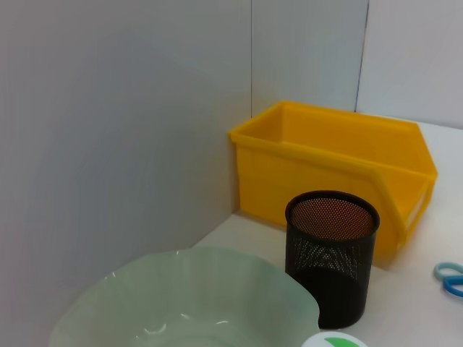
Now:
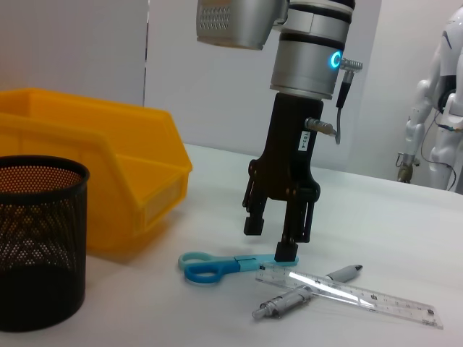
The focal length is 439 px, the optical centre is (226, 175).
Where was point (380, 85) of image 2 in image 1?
out of view
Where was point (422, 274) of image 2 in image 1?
out of view
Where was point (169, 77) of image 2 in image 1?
[390, 53]
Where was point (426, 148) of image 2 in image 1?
out of view
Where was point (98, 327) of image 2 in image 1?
[384, 331]
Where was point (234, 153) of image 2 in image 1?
[458, 129]
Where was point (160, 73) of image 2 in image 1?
[381, 49]
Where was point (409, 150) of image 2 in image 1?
out of view
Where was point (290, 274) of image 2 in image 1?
out of view
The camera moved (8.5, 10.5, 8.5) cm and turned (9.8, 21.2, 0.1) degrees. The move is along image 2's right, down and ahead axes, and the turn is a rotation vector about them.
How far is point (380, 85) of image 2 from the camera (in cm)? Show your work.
In image 1: out of view, so can't triangulate
Depth ≈ 241.9 cm
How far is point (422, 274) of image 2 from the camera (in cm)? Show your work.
In image 1: out of view, so can't triangulate
Depth ≈ 45.8 cm
